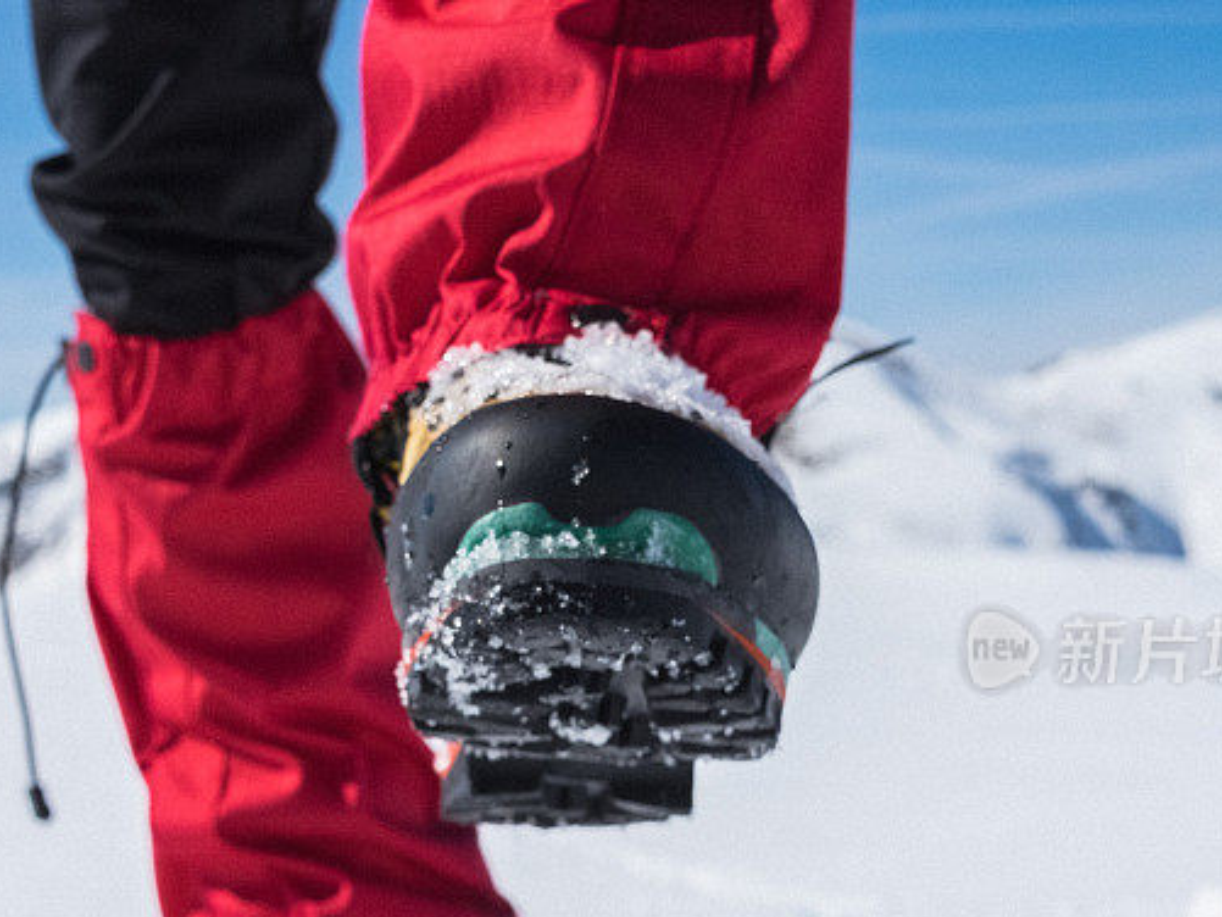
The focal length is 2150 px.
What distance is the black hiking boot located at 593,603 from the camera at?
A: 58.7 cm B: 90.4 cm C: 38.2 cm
A
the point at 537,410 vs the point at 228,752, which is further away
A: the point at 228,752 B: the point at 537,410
A
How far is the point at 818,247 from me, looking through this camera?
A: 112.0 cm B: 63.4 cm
B
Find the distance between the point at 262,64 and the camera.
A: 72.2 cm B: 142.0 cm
A
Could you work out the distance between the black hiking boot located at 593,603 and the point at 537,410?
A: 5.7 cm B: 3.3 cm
A
